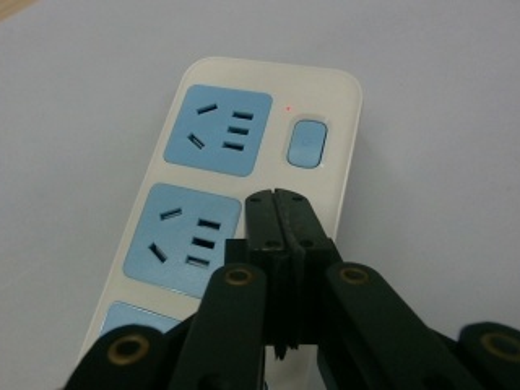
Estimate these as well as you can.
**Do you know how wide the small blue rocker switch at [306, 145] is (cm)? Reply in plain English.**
The small blue rocker switch at [306, 145] measures 1.1 cm across.

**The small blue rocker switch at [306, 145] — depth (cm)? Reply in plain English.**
The distance between the camera and the small blue rocker switch at [306, 145] comes out to 12.1 cm.

